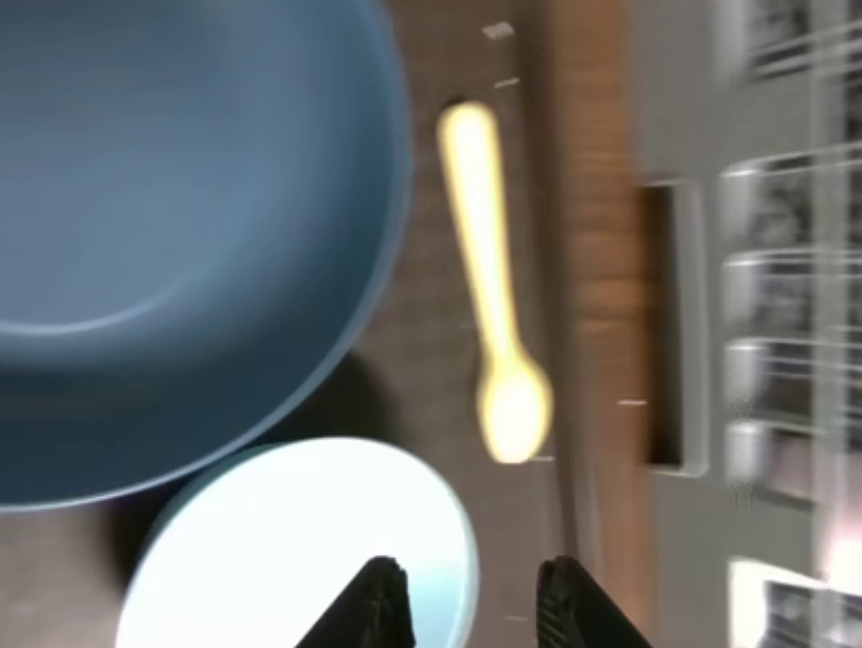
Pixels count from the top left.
If you walked around to the far side and faced the camera, would the light blue cup near [314, 505] be on your right or left relative to the spoon near [514, 400]?
A) left
B) right
-> B
If the photo were rotated 180 degrees, which side of the spoon near [514, 400] would the light blue cup near [314, 505] be on, right or left?
A) left
B) right
-> B
